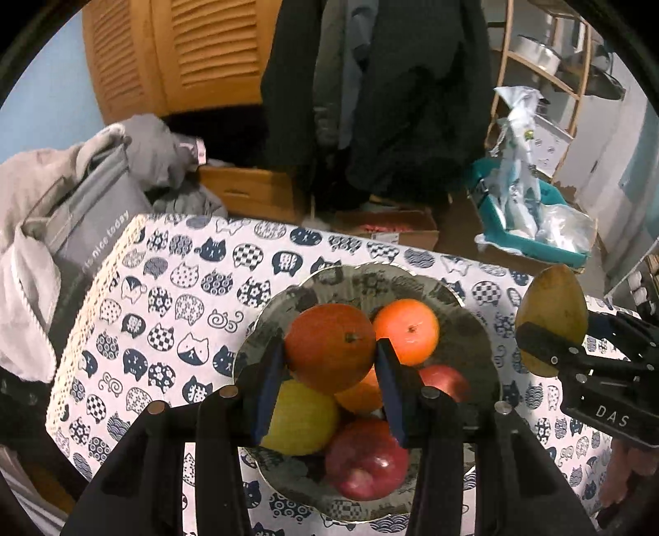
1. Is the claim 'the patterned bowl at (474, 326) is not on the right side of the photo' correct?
no
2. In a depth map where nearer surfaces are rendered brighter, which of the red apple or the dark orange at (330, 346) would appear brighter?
the dark orange
